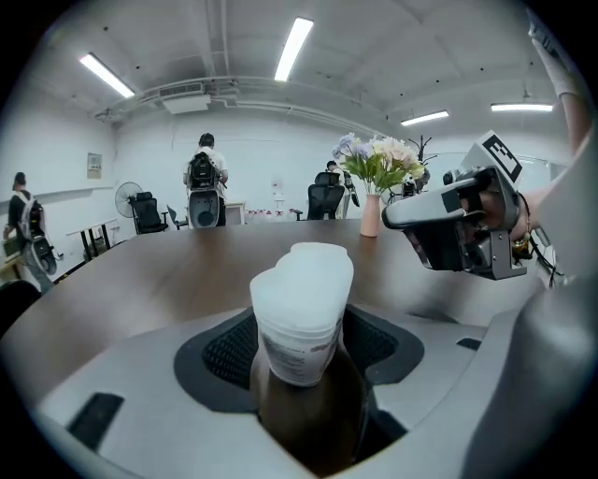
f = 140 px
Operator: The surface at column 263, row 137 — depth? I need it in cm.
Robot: Its depth is about 269.5 cm.
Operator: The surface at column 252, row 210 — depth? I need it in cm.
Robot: Its depth is about 302.7 cm.
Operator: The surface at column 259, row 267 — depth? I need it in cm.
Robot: Its depth is about 24.7 cm.
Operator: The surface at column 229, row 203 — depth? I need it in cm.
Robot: Its depth is about 217.0 cm.
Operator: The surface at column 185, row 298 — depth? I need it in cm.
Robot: Its depth is about 15.4 cm.
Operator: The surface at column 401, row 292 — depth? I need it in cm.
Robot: Its depth is about 17.3 cm.
